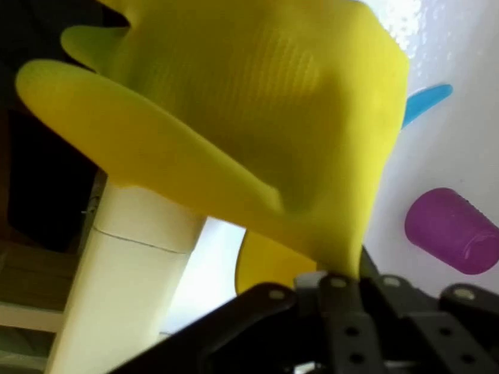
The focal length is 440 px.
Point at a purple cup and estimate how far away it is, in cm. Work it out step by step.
Position in the image: (449, 228)
Endpoints: (438, 259), (471, 205)
Apparent span = sqrt((471 - 438)^2 + (259 - 205)^2) = 63 px
Actual span ≈ 6.6 cm
Distance from the camera = focal length * actual span / apparent span = 440 * 6.6 / 63 = 46.1 cm
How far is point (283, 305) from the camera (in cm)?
11.5
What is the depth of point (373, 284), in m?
0.128
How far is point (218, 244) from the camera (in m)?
0.292
